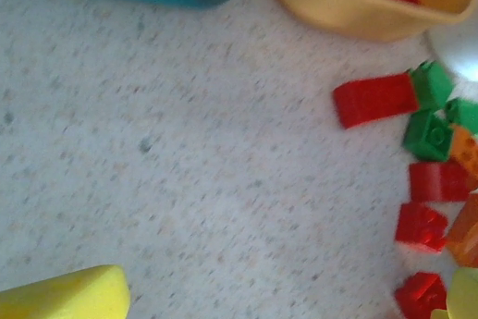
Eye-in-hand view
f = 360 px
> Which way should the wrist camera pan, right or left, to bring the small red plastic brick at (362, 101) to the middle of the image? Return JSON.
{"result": "right"}
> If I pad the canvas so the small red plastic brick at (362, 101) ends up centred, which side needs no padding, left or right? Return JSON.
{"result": "left"}
